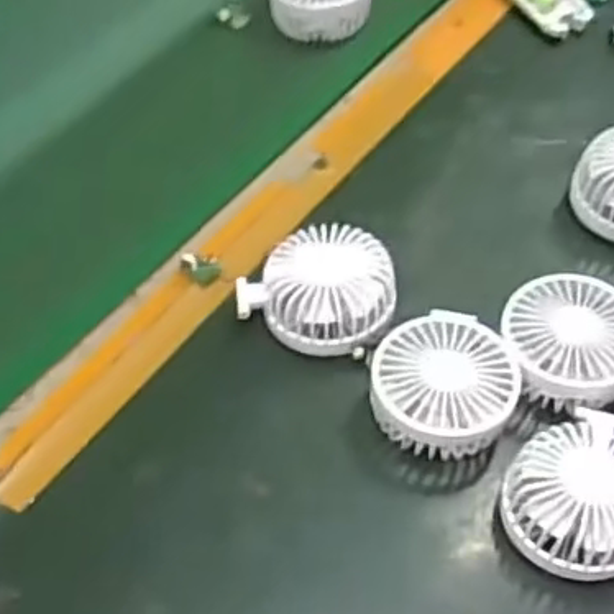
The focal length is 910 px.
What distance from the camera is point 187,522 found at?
54.6 centimetres

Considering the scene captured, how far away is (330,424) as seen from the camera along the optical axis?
1.913 ft

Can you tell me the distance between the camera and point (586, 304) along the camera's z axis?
23.34 inches

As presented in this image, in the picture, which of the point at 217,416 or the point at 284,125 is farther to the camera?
the point at 284,125

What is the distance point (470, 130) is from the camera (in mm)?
755

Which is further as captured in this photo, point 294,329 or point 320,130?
point 320,130

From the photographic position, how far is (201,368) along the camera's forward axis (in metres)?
0.603

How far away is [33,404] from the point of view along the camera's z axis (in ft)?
1.926

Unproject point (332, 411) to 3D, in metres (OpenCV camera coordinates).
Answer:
(0.016, 0.068, 0.587)

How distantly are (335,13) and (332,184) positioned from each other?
0.212 metres

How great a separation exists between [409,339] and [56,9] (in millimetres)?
526

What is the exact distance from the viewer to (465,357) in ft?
1.852

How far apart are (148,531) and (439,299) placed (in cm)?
24.9

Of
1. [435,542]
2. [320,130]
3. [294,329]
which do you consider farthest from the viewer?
[320,130]

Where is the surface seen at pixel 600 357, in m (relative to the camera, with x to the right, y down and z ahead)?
(0.179, 0.032, 0.563)

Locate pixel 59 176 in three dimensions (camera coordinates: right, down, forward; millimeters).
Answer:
(-190, -97, 716)

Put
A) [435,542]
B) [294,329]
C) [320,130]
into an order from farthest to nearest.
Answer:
[320,130] → [294,329] → [435,542]

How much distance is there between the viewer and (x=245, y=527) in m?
0.548

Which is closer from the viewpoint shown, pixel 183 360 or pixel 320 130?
pixel 183 360

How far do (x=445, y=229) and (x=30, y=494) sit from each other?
1.142 feet

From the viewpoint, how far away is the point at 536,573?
0.519 metres

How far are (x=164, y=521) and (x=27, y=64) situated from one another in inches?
17.84

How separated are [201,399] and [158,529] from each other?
92 mm
